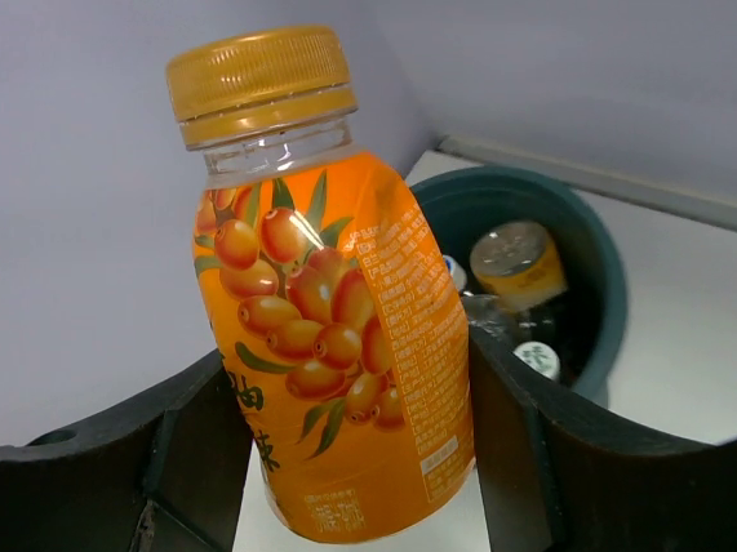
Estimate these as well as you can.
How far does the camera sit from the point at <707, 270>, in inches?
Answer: 20.5 in.
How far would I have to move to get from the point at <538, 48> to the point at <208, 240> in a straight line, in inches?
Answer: 20.9 in.
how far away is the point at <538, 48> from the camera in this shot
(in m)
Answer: 0.531 m.
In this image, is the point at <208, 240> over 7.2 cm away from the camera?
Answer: Yes.
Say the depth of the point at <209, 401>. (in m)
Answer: 0.102 m.
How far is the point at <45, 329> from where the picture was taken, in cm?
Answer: 53.4 cm.
